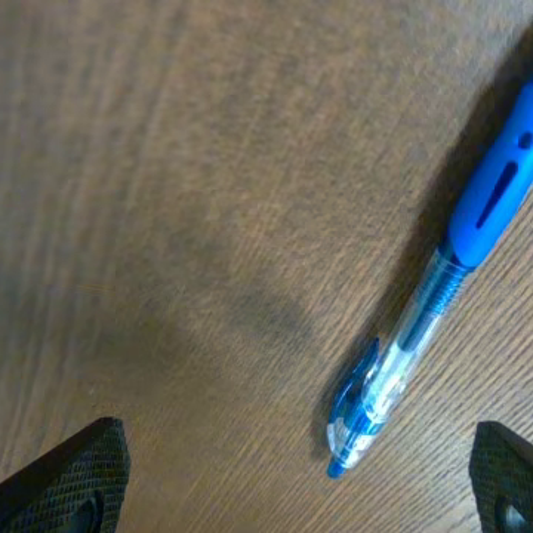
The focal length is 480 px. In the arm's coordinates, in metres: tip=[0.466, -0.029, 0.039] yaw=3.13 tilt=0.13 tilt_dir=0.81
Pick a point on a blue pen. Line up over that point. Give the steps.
Blue pen: pixel (375, 384)
Where the gripper would land: (315, 306)
Offset right in the image ≈ 0.018 m
Offset up in the image ≈ -0.021 m
Image right, in the arm's axes = (cos(yaw), sin(yaw)) = (cos(3.13), sin(3.13)) = (-1.000, 0.012)
Image up, in the arm's axes = (-sin(yaw), cos(yaw)) = (-0.012, -1.000)
Move = offset right · image right + offset up · image up = 0.018 · (-1.000, 0.012) + (-0.021) · (-0.012, -1.000) = (-0.018, 0.021) m
New position = tip + move = (0.466, -0.029) + (-0.018, 0.021) = (0.448, -0.008) m
Distance to move = √((-0.018)² + 0.021²) = 0.028 m
Already lined up (within 0.02 m)? 0.028 ≥ 0.02, so no
